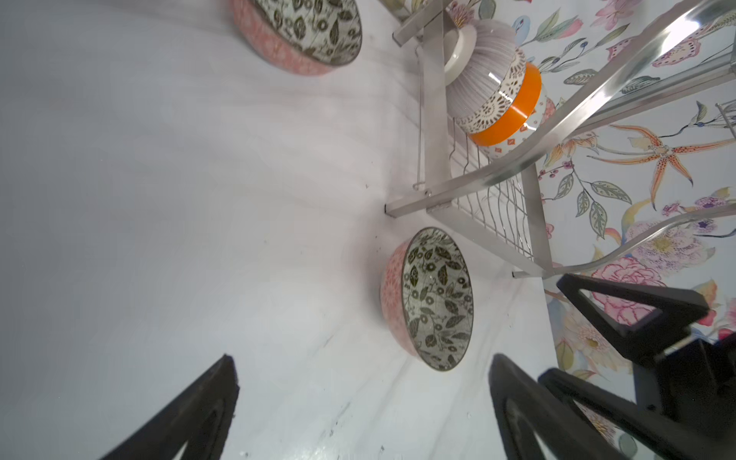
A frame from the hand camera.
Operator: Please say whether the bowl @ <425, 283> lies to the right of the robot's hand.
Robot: yes
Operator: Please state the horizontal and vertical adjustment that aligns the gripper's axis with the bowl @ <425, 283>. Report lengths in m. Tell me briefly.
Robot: The gripper should go 0.072m right and 0.100m down.
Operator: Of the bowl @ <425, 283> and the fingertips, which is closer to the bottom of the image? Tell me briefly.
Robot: The fingertips are closer to the bottom edge than the bowl @ <425, 283>.
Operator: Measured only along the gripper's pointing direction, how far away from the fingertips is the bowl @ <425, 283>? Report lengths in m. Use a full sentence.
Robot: In the pointing direction, the distance still to close between the jaws and the bowl @ <425, 283> is 0.170m.
